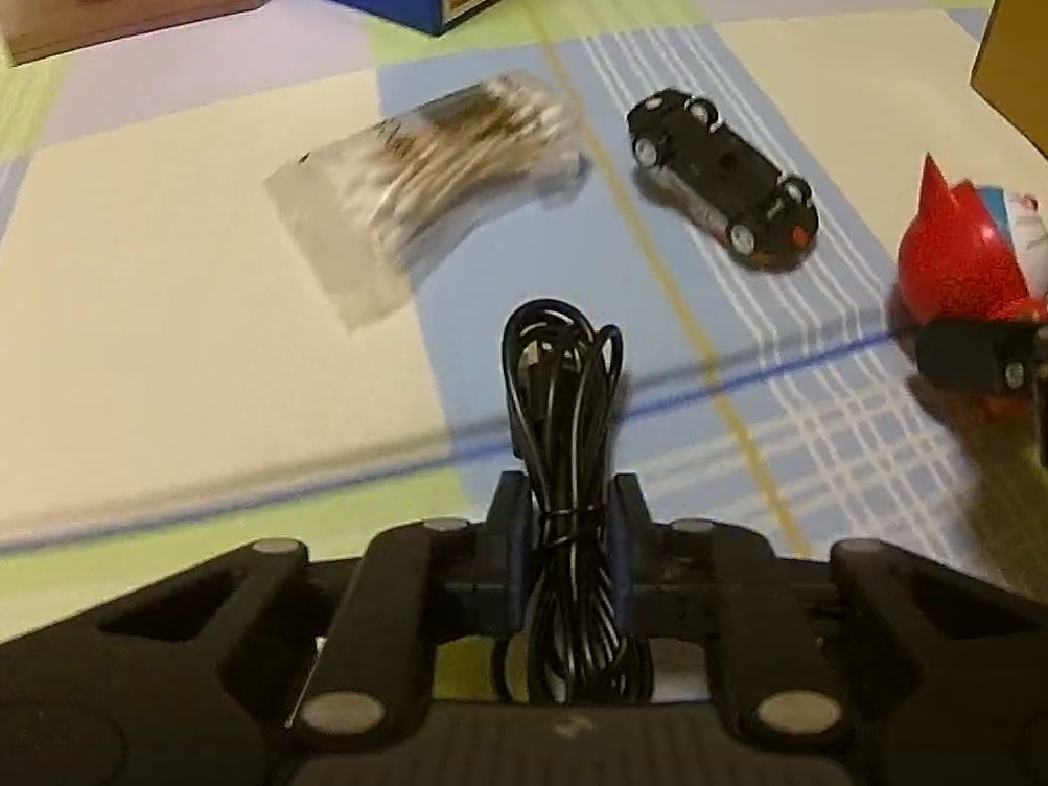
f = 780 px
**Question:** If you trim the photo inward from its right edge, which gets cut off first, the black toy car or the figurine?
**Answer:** the figurine

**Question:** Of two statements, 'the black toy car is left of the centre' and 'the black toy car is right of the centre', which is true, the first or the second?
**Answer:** the second

